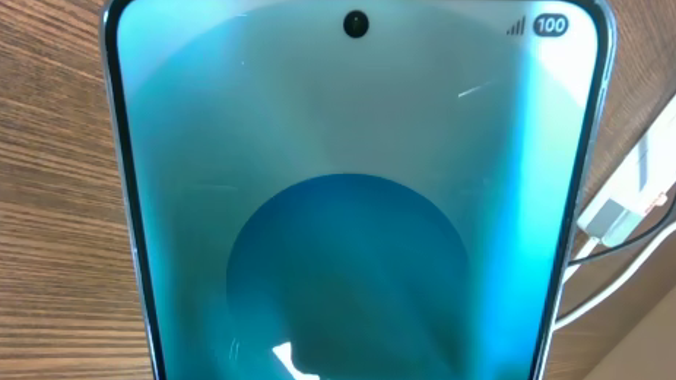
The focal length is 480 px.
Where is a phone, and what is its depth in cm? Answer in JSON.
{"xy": [354, 124], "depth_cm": 6.8}
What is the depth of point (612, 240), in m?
0.360
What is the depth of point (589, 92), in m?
0.065
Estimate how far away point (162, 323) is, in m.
0.080
